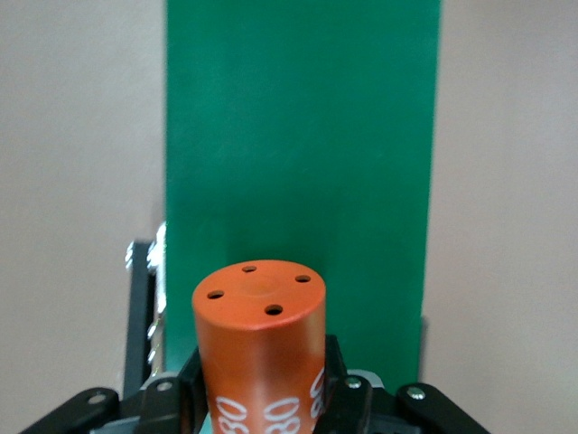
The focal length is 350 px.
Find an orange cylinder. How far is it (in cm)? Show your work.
Position in the image: (259, 309)
Edge pixels: (199, 347), (324, 347)
Span in pixels = 324 − 199 = 125 px
True span ≈ 4.3 cm
Distance = focal length × true span / span in pixels = 350 × 4.3 / 125 = 12.0 cm
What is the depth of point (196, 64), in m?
0.179
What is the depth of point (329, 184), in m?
0.194
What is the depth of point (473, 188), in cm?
28.6
